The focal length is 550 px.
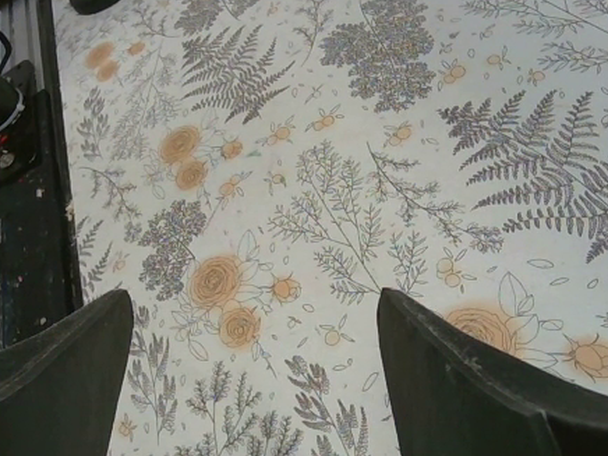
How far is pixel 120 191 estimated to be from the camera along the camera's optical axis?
461 mm

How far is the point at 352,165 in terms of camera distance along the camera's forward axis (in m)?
0.384

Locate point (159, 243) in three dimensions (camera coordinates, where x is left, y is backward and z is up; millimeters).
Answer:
(111, -414, -12)

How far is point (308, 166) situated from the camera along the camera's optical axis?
15.64 inches

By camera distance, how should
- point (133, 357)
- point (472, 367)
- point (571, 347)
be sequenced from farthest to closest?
point (133, 357)
point (571, 347)
point (472, 367)

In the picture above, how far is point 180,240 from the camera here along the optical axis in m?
0.407

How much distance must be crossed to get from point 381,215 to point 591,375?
145 mm

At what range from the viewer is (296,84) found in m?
0.447

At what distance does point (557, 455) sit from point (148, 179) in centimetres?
43.0

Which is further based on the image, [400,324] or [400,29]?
[400,29]

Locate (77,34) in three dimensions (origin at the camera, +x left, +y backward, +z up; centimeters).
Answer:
(27.3, -64.0, 23.4)

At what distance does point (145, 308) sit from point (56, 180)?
0.204m

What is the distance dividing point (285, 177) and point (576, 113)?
18.9 centimetres

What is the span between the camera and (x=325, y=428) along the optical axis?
0.979 ft

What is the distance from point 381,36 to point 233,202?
0.579 ft

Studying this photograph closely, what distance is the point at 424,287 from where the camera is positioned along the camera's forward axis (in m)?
0.319

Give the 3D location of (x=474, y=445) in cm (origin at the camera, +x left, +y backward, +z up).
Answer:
(-2.6, -8.6, -3.3)

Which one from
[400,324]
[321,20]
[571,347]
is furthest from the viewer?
[321,20]

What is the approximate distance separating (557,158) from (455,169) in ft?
0.187

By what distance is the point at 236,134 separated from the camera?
443 mm

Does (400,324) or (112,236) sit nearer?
(400,324)

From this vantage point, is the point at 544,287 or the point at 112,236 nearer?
the point at 544,287

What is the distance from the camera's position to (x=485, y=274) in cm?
31.1
